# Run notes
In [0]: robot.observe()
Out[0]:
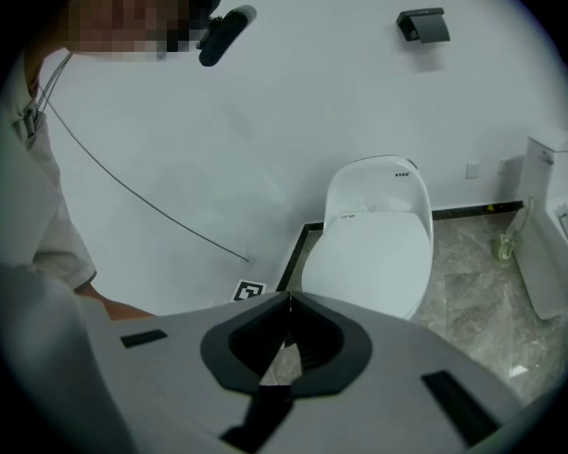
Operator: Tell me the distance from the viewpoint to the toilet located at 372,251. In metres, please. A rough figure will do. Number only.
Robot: 0.40
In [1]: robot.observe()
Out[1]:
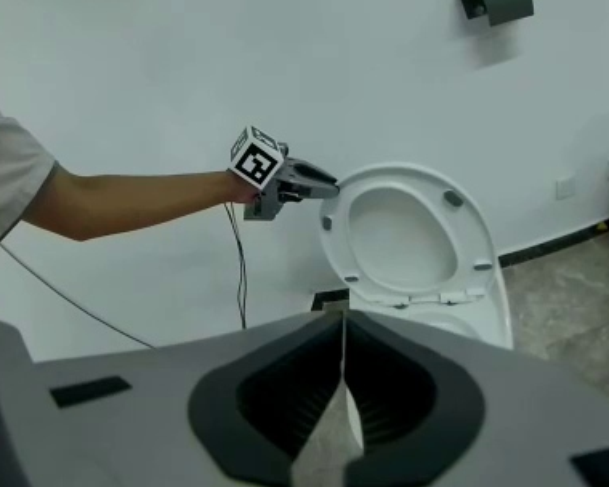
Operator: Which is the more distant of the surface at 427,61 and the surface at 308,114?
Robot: surface at 308,114
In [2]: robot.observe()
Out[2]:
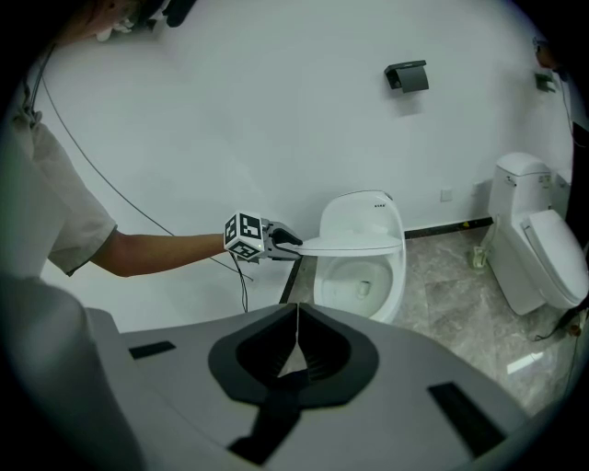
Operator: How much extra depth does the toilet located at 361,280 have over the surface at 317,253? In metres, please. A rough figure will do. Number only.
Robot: 0.33
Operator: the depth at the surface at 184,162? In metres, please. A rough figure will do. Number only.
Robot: 0.58
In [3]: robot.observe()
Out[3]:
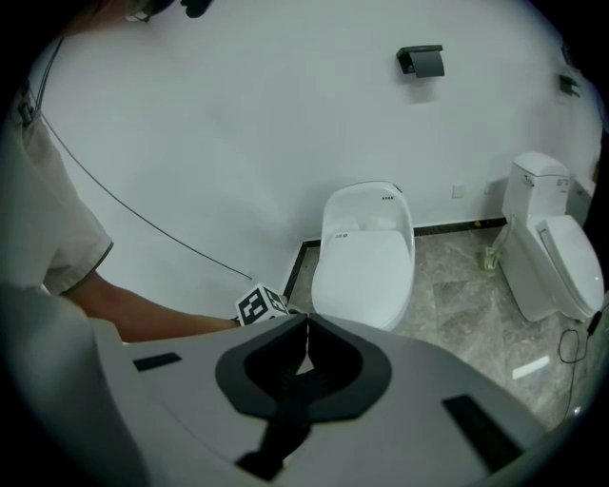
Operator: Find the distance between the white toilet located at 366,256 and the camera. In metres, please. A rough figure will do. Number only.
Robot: 0.53
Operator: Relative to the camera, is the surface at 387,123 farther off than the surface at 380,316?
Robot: Yes.
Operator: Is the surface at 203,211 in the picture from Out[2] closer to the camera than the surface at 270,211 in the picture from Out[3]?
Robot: Yes.
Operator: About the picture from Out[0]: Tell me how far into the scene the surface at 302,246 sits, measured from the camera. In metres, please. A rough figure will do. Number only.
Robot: 1.22
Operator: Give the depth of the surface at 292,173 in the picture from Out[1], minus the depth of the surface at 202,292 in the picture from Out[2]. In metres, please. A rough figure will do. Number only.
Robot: -0.20
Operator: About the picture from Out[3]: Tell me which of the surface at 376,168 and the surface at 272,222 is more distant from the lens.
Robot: surface at 272,222
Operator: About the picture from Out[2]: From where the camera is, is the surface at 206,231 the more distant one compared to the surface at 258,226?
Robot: Yes.
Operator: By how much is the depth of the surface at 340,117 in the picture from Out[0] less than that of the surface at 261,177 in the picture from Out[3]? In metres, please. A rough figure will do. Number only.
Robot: 0.40
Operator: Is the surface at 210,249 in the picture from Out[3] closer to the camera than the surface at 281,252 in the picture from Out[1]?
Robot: Yes.
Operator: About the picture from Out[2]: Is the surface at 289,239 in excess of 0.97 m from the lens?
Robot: No.
